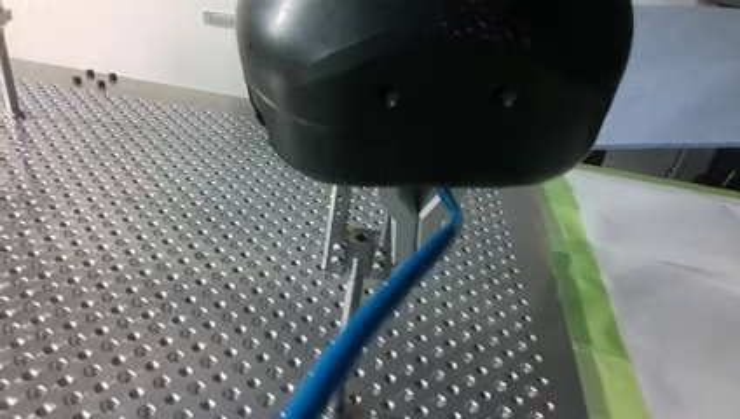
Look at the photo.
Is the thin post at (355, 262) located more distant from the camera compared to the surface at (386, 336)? no
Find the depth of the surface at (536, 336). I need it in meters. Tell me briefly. The depth of the surface at (536, 336) is 0.385 m.
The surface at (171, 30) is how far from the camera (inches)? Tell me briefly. From where the picture was taken, the surface at (171, 30) is about 43.3 in away.
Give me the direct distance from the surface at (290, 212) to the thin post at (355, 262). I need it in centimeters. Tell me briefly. The surface at (290, 212) and the thin post at (355, 262) are 24.7 cm apart.
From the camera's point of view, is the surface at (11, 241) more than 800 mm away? no
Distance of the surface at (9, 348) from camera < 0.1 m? no
